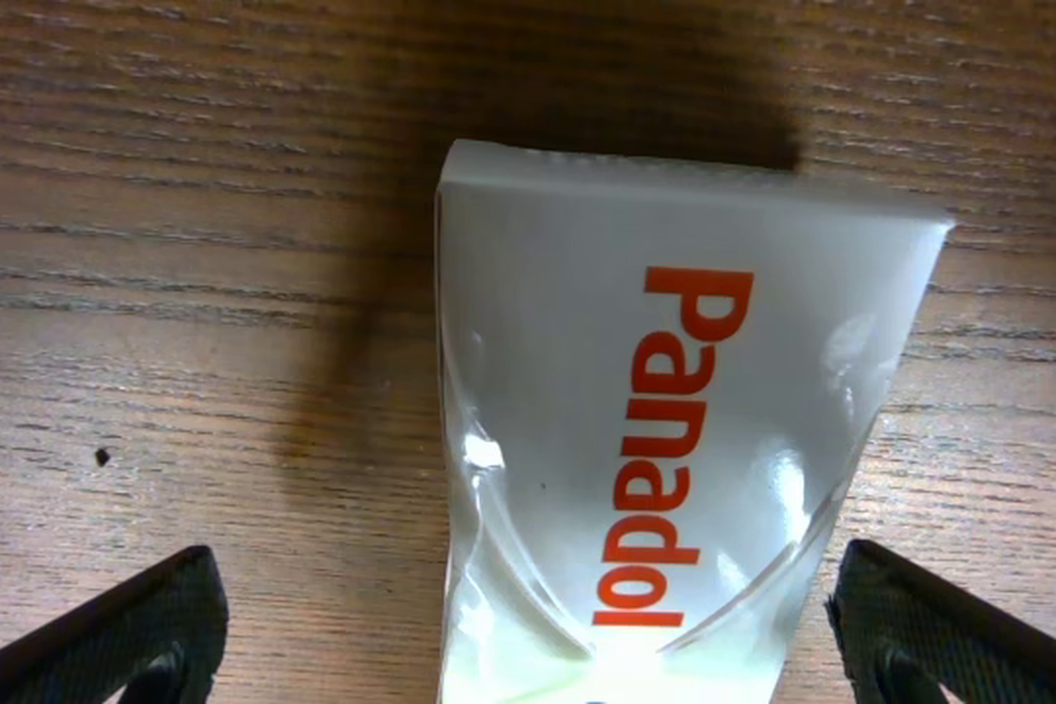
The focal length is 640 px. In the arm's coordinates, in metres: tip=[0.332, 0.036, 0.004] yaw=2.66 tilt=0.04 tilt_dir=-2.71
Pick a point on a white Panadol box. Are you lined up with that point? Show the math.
White Panadol box: at (679, 413)
Where the gripper would land: (528, 578)
Gap right in the picture ≈ 0.017 m
Gap up in the picture ≈ 0.034 m
Picture right, in the arm's axes = (cos(yaw), sin(yaw)) = (cos(2.66), sin(2.66)) = (-0.886, 0.463)
Picture up, in the arm's axes = (-sin(yaw), cos(yaw)) = (-0.463, -0.886)
Move = gap right × picture right + gap up × picture up = 0.017 × (-0.886, 0.463) + 0.034 × (-0.463, -0.886) = (-0.031, -0.022) m
Goal = tip + move = (0.332, 0.036) + (-0.031, -0.022) = (0.301, 0.014) m
Length of the move = √((-0.031)² + (-0.022)²) = 0.038 m
Lined up (within 0.02 m)? 0.038 ≥ 0.02, so no
